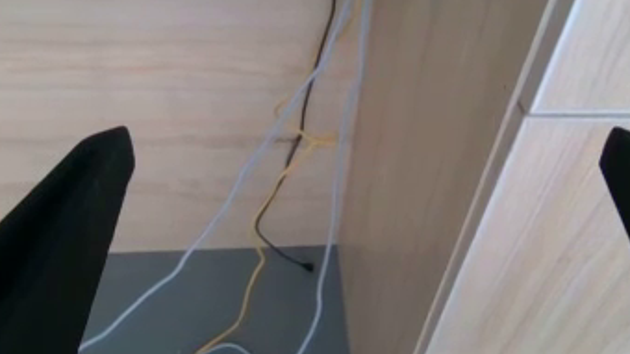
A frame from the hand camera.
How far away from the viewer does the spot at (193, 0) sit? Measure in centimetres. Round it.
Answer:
Approximately 88cm.
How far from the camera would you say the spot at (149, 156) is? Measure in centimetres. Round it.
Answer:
Approximately 110cm.
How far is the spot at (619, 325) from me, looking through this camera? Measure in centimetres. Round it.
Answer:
Approximately 67cm.
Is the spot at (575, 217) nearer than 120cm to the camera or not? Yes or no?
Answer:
Yes.
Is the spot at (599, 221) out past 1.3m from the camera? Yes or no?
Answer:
No.
